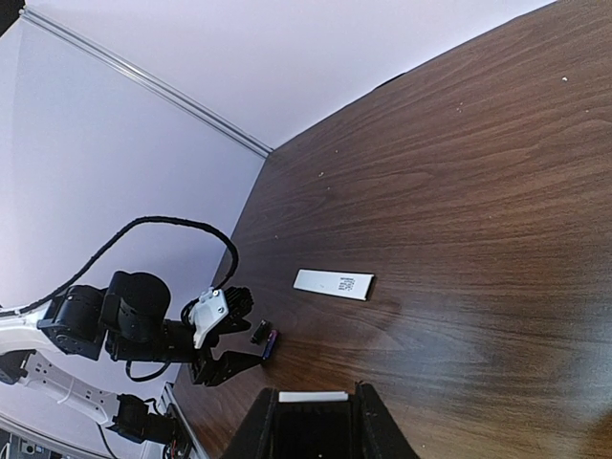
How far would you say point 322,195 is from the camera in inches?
20.79

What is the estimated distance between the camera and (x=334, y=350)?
33.5cm

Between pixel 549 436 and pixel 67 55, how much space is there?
1165 millimetres

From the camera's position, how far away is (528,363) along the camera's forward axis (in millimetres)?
172

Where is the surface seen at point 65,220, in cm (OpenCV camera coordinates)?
(-61.4, -1.8, 65.2)

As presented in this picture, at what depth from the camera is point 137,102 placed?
774 millimetres

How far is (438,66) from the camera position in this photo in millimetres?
422

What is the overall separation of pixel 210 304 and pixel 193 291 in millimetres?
498

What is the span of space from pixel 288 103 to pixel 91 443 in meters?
1.027

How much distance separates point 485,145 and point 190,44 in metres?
0.657

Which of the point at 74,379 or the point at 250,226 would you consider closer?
the point at 74,379

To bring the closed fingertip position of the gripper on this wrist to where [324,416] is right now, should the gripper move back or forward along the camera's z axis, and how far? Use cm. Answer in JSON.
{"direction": "back", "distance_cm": 1.8}

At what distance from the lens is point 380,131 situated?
474mm

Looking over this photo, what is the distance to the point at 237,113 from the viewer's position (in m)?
0.833

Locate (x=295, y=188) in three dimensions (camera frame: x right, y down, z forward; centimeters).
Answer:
(-2.9, -7.5, 63.1)

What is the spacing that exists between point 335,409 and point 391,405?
208 mm

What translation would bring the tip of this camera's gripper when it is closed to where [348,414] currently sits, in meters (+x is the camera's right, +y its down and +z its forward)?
(0.008, -0.006, -0.018)

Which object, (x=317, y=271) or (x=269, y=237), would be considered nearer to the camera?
(x=317, y=271)

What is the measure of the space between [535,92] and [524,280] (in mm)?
200

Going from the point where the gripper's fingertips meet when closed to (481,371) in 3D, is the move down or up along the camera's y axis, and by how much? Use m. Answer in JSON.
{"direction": "down", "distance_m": 0.050}

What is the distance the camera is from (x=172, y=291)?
2.611 feet

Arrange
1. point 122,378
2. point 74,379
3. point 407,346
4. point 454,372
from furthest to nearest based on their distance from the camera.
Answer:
point 122,378 → point 74,379 → point 407,346 → point 454,372

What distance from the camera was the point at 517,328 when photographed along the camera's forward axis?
0.627ft

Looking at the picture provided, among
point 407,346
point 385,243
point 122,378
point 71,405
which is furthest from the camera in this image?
point 122,378

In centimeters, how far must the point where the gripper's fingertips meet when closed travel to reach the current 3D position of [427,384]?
17.9

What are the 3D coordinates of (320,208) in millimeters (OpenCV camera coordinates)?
(16, -29, 510)

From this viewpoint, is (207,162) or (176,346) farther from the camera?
(207,162)
